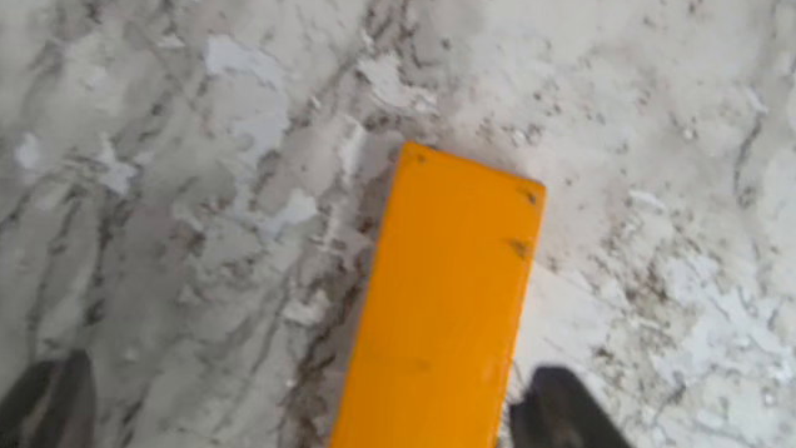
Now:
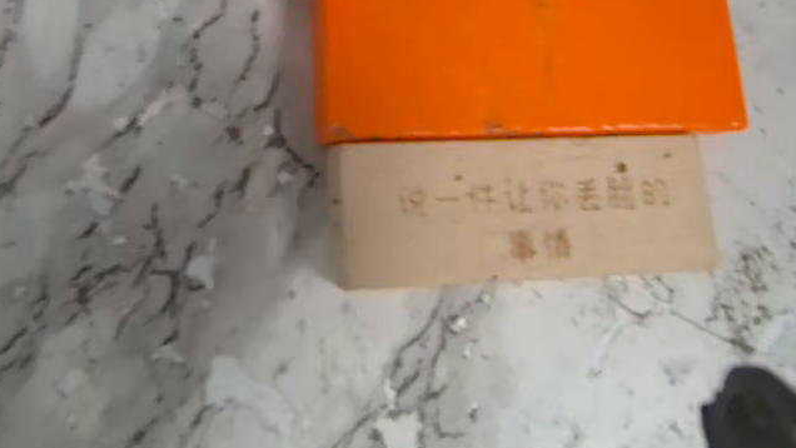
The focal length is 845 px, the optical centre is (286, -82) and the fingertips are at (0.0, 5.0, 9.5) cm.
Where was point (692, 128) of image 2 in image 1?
out of view
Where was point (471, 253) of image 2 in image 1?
out of view
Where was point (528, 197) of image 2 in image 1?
out of view
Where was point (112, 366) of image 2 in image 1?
[125, 59]
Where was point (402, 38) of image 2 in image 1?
out of view
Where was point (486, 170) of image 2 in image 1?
out of view
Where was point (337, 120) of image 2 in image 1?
out of view
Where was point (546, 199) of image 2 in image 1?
out of view
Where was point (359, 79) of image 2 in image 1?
out of view
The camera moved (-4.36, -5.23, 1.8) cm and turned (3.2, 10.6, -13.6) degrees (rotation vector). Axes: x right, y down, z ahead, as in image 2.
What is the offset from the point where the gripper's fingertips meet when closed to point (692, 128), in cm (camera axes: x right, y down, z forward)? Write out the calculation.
Match in image 1: out of view, so can't triangulate
Depth by eye ≈ 17.5 cm
Right of the camera ≈ 8.4 cm
Down from the camera ≈ 4.1 cm
Offset = (right, down, depth) - fingertips = (8.4, 4.1, 17.5) - (0.0, 5.0, 9.5) = (8.4, -0.9, 8.0) cm
If I closed now, would that point be between the fingertips? no
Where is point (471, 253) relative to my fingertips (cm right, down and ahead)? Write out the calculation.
Match in image 1: out of view, so can't triangulate
Depth by eye ≈ 16.0 cm
Right of the camera ≈ 3.5 cm
Down from the camera ≈ 5.9 cm
Offset = (right, down, depth) - fingertips = (3.5, 5.9, 16.0) - (0.0, 5.0, 9.5) = (3.5, 0.9, 6.5) cm
If I closed now, would that point be between the fingertips? no
